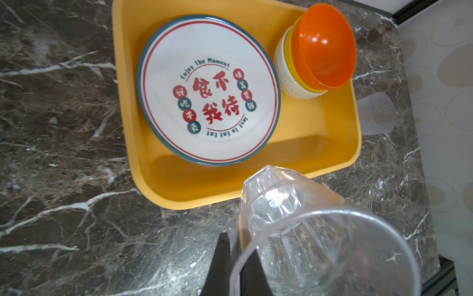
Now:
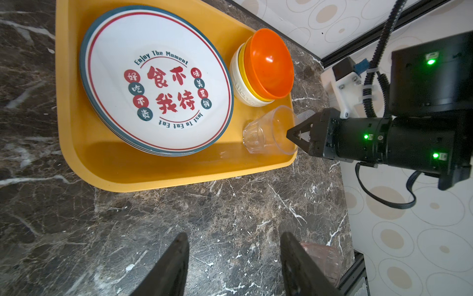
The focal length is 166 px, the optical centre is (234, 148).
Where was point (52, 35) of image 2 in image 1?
[114, 66]
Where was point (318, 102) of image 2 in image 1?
[389, 75]
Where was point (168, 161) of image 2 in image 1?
[218, 168]
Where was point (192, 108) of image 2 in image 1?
[237, 113]
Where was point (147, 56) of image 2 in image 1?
[191, 68]
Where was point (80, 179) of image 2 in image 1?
hidden
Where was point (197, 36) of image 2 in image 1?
[237, 33]
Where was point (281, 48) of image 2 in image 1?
[339, 23]
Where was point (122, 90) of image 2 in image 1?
[172, 108]
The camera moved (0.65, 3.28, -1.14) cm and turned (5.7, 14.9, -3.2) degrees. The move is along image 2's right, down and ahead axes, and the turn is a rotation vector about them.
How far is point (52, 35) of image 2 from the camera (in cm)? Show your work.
In image 1: (114, 66)
Lens distortion: small, but non-square pixels can throw off triangulation
Estimated depth ≈ 20.1 cm
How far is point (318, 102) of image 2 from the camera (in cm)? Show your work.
In image 1: (389, 75)
Lens distortion: small, but non-square pixels can throw off triangulation
Estimated depth ≈ 59.3 cm
